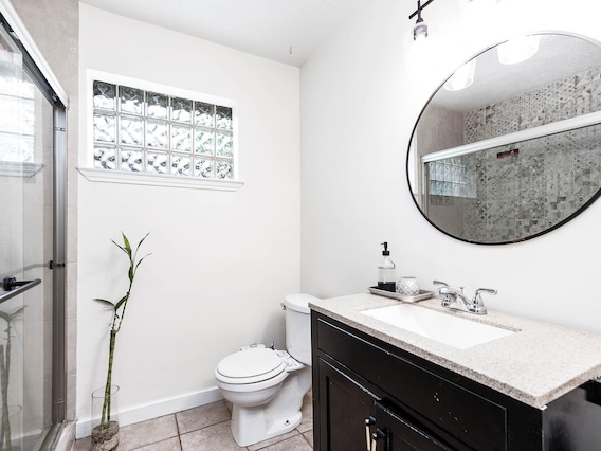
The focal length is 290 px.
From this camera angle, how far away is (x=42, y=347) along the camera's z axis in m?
1.47

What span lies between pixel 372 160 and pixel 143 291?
1686 millimetres

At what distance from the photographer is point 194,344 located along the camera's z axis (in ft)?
6.74

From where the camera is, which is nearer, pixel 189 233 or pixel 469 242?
pixel 469 242

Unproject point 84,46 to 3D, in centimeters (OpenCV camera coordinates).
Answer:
(-134, -111, 178)

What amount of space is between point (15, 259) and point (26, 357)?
470mm

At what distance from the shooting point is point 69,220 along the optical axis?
5.61 feet

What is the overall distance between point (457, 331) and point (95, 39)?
253cm

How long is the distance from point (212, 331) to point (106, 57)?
77.0 inches

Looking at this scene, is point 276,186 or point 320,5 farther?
point 276,186

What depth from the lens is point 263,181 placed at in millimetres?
2339

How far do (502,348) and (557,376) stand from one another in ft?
0.50

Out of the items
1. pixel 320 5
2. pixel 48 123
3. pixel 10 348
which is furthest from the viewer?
pixel 320 5

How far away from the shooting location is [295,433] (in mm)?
1779

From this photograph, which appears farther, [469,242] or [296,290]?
[296,290]

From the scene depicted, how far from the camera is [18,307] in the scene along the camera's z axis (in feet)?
3.99

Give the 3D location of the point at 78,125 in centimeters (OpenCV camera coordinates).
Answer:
(-136, -61, 176)

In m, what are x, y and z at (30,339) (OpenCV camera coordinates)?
(-1.26, 0.53, 1.34)

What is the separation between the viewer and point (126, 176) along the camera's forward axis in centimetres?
185

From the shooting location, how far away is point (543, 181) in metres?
1.04

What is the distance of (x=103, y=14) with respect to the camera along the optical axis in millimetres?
1823

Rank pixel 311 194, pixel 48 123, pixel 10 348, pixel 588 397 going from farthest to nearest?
pixel 311 194
pixel 48 123
pixel 10 348
pixel 588 397

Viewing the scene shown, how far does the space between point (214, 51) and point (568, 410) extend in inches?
101
